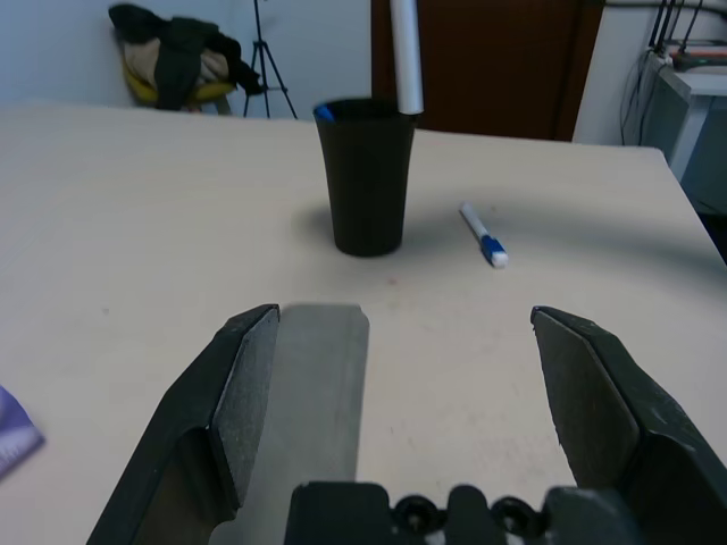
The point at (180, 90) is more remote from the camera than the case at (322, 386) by 1193 millimetres.
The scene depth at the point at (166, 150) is 635 millimetres.
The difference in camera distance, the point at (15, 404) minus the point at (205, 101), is -1349 millimetres.
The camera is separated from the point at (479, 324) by 299 millimetres.
